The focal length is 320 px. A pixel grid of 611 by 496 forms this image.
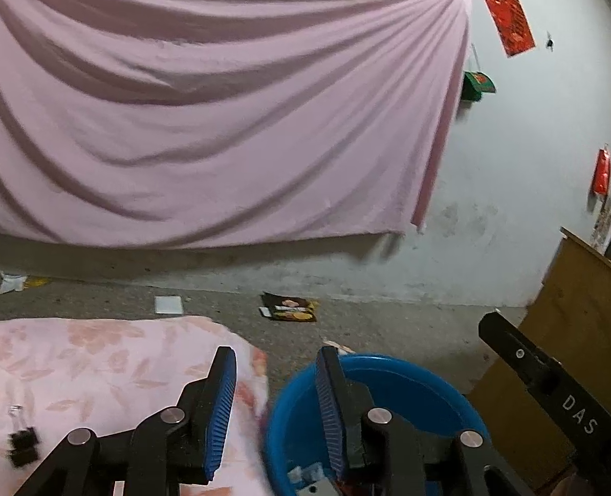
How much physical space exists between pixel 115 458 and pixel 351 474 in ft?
0.198

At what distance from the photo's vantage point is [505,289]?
1751mm

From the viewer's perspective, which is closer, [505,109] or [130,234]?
[130,234]

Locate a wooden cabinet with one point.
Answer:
(587, 319)

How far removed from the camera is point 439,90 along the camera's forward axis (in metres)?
0.968

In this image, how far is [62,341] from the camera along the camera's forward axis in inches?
8.22

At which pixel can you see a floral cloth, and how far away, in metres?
(14, 366), 0.166 metres

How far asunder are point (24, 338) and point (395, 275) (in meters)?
1.375

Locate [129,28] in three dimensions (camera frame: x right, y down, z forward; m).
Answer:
(-0.469, -0.645, 0.628)

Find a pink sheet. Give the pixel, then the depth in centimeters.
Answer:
[194,100], 80.3 centimeters

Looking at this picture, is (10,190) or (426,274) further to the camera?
(426,274)

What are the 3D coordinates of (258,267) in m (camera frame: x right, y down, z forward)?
(-0.175, 0.071, 1.169)

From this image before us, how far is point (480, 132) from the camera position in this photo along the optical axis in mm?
1180

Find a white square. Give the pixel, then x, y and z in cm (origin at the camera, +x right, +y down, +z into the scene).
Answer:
(168, 304), at (-47.9, 19.4, 101.3)

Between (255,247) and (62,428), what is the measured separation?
98.6 cm

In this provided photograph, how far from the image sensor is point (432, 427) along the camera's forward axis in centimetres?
33.9

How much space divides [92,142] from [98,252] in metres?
0.410

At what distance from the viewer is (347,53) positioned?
865mm

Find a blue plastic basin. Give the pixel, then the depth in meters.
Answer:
(403,374), 0.380 meters

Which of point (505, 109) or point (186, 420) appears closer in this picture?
point (186, 420)

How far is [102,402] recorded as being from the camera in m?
0.184

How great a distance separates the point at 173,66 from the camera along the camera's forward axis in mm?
725

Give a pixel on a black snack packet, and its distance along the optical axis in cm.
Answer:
(289, 309), 119.5 cm
